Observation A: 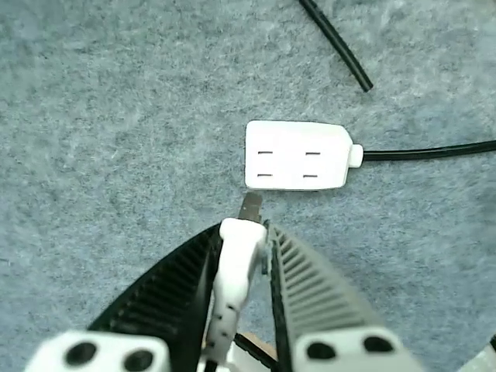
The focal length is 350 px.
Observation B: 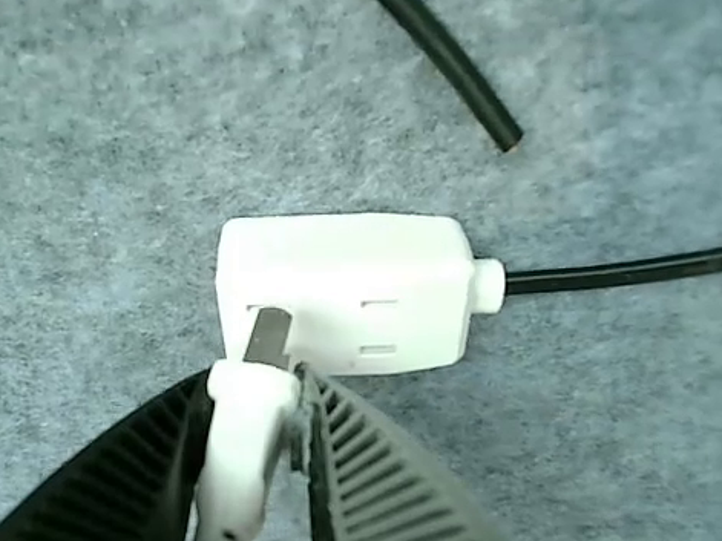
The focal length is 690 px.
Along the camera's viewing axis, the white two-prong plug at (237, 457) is 4.5 in out.
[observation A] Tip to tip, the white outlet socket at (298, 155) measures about 2.3 in.
